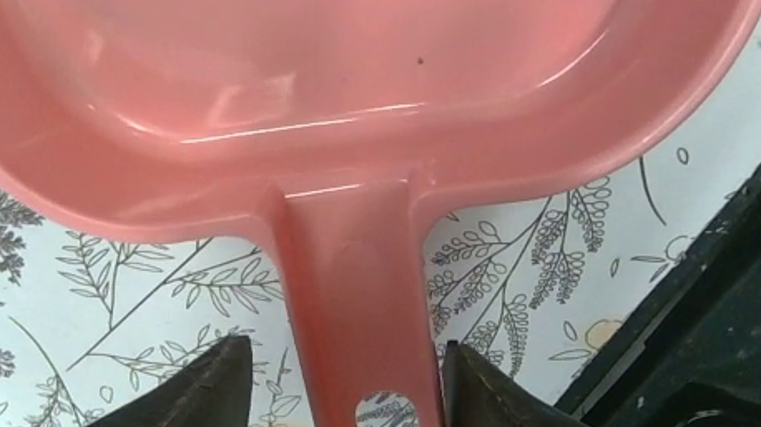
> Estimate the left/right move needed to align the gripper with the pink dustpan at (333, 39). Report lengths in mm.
3 millimeters left.
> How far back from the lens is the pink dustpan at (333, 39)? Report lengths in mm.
128 millimeters.
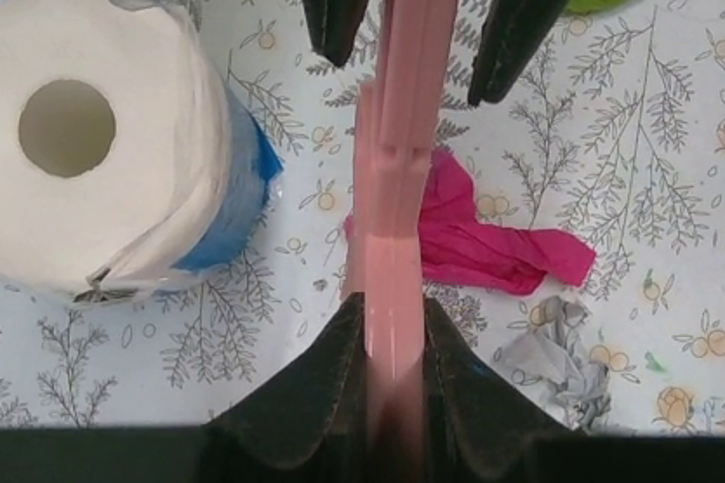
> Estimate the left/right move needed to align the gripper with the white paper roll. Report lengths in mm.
117 millimeters left.
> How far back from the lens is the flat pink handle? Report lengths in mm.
108 millimeters.
